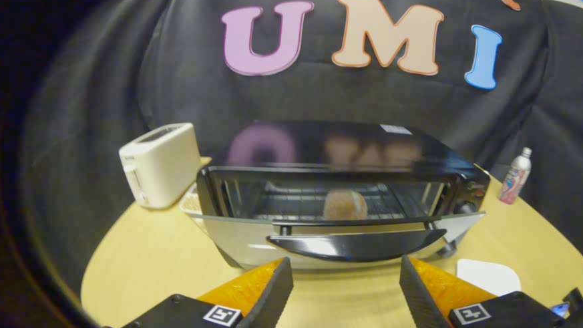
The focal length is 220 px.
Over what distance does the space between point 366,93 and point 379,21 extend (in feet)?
0.944

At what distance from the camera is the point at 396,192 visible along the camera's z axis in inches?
14.20

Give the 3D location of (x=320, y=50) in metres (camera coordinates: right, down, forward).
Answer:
(0.061, -0.390, 0.572)

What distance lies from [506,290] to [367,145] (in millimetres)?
371

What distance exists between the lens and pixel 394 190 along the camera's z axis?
375mm

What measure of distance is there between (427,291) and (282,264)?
0.303 feet

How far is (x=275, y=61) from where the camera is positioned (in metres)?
0.605

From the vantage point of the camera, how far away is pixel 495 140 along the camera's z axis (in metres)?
0.617

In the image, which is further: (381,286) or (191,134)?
(191,134)

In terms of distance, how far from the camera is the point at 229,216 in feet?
0.772

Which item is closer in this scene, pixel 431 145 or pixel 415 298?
pixel 415 298

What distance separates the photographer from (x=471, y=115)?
1.931 feet

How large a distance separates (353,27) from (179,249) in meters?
0.761

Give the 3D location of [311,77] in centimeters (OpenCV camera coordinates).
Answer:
(4.6, -30.1, 61.7)

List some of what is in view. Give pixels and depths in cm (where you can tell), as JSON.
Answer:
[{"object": "dark handle", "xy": [356, 245]}, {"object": "toaster oven", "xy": [346, 194]}, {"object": "white toaster", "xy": [160, 164]}, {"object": "small bottle", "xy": [515, 176], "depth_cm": 37.8}]

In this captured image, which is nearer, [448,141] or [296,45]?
[296,45]

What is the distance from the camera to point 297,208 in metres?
0.380

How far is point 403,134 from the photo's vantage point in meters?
0.334
